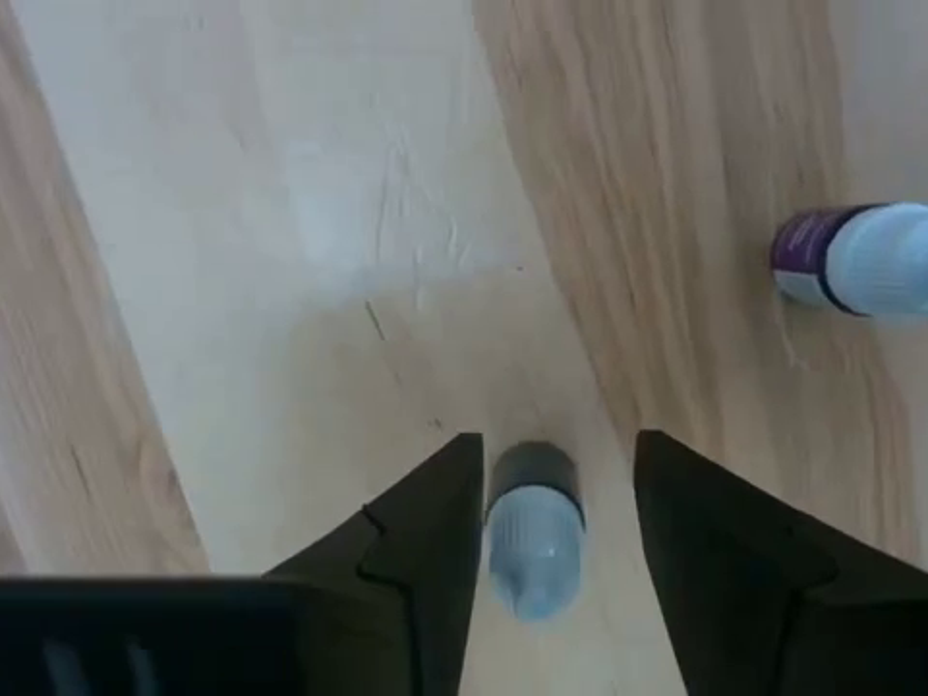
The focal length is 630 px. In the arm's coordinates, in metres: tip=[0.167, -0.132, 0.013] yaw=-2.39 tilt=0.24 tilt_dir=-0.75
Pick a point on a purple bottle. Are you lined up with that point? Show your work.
Purple bottle: at (890, 261)
Where the gripper would land: (557, 429)
Offset right in the image ≈ 0.046 m
Offset up in the image ≈ 0.034 m
Image right, in the arm's axes = (cos(yaw), sin(yaw)) = (cos(-2.39), sin(-2.39)) = (-0.731, -0.683)
Image up, in the arm's axes = (-sin(yaw), cos(yaw)) = (0.683, -0.731)
Move = offset right × image right + offset up × image up = 0.046 × (-0.731, -0.683) + 0.034 × (0.683, -0.731) = (-0.010, -0.056) m
New position = tip + move = (0.167, -0.132) + (-0.010, -0.056) = (0.157, -0.188) m
Distance to move = √((-0.010)² + (-0.056)²) = 0.057 m
Lined up (within 0.02 m)? 0.057 ≥ 0.02, so no
